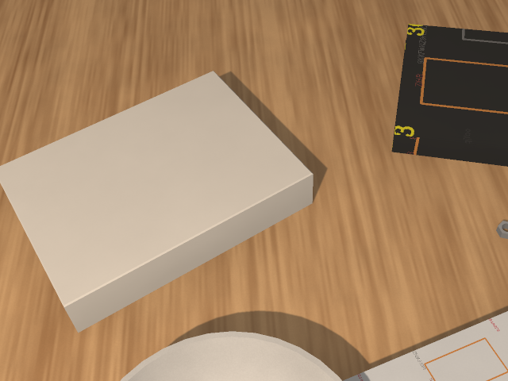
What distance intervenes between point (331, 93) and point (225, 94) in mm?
89

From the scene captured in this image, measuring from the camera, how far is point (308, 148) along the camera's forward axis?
45.5 cm

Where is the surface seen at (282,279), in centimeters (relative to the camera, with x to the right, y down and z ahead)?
(1.7, 5.4, 38.6)

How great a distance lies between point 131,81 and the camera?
512 millimetres

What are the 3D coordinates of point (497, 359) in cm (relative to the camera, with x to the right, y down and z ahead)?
(12.7, 8.8, 33.5)

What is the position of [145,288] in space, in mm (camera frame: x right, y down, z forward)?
(-64, 58, 378)

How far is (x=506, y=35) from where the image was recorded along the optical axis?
49.8 centimetres

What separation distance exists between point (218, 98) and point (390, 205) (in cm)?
13.8

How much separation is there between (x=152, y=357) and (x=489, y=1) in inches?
16.71

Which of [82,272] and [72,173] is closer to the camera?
[82,272]

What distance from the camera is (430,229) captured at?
0.404 meters

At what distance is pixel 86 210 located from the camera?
1.276 ft

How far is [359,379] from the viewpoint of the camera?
0.332 metres

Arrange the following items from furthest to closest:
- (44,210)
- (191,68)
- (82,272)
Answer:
(191,68), (44,210), (82,272)

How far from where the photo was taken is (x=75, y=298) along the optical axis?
349 mm

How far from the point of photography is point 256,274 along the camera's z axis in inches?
15.34

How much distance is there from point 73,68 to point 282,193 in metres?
0.235

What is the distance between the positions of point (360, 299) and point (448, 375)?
6.6 cm

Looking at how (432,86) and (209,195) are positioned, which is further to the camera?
(432,86)

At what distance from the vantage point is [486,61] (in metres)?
0.480

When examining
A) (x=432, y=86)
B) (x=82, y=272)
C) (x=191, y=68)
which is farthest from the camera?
(x=191, y=68)

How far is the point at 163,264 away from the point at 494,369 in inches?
7.39

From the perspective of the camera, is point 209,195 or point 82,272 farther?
point 209,195
